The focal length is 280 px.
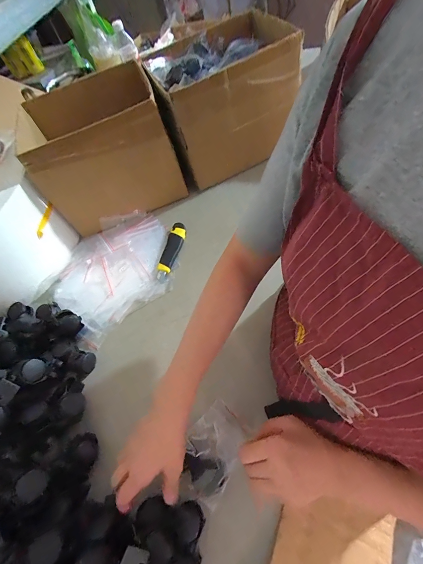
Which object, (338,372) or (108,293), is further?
(108,293)

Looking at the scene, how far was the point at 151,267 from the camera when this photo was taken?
0.658 meters

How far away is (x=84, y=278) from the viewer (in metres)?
0.677

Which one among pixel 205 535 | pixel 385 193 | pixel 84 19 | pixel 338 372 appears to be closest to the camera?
pixel 385 193

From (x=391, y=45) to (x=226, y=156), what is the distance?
541 mm

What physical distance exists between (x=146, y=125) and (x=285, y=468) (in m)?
0.663

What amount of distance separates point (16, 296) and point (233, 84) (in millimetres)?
669

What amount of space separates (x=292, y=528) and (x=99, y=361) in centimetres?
42.4

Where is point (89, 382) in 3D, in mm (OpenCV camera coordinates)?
(-237, 196, 549)

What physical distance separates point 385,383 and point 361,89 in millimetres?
218

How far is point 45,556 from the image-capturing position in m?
0.343

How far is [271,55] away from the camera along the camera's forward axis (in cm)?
60.0

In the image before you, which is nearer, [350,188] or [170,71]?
[350,188]

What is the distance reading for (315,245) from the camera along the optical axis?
0.251m

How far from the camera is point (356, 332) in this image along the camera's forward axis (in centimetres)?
21.8

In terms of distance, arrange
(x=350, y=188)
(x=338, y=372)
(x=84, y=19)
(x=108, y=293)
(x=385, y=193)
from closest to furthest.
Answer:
(x=385, y=193), (x=350, y=188), (x=338, y=372), (x=108, y=293), (x=84, y=19)

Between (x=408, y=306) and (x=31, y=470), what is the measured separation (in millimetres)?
513

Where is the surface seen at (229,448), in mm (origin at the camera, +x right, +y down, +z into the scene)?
(27, 252, 424)

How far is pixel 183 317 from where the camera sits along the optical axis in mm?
581

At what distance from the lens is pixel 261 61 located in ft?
1.962

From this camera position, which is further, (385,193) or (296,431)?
(296,431)

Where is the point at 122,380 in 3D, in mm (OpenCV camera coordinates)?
(-170, 189, 539)

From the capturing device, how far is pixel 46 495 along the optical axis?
15.39 inches
